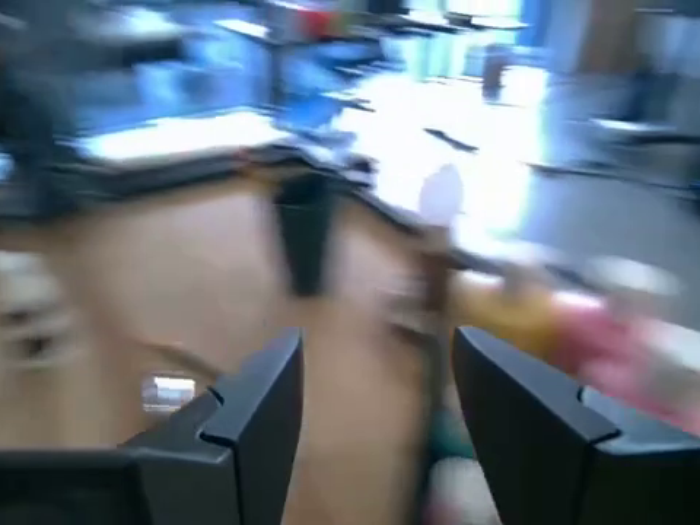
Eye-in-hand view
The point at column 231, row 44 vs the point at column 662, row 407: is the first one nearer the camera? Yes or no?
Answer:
No
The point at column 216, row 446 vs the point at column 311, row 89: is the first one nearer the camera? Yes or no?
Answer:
Yes
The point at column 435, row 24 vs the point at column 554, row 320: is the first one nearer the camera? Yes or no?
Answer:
No
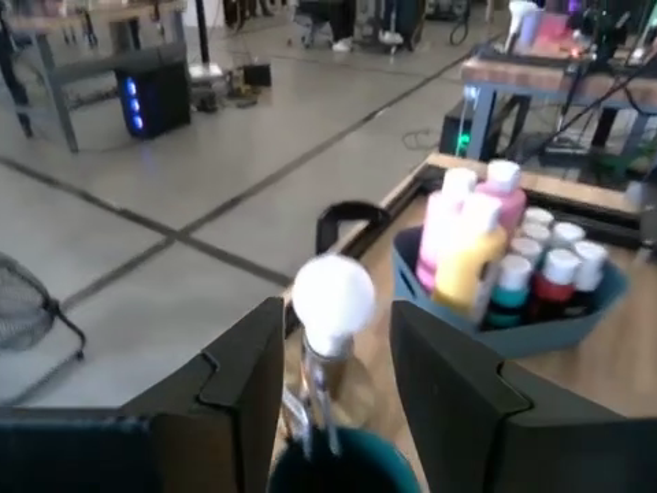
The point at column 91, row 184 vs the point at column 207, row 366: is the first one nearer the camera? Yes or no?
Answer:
No
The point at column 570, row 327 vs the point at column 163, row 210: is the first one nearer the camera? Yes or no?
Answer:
Yes
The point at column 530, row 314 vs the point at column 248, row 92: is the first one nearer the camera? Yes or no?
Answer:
Yes
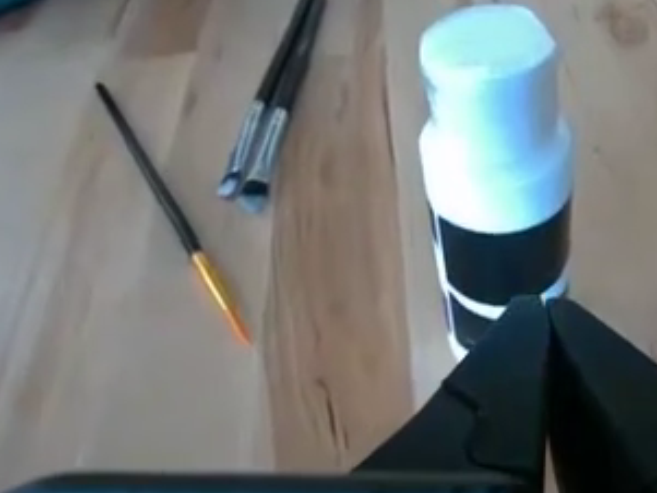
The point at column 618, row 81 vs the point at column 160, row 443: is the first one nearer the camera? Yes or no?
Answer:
No
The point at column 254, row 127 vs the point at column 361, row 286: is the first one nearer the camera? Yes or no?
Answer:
No
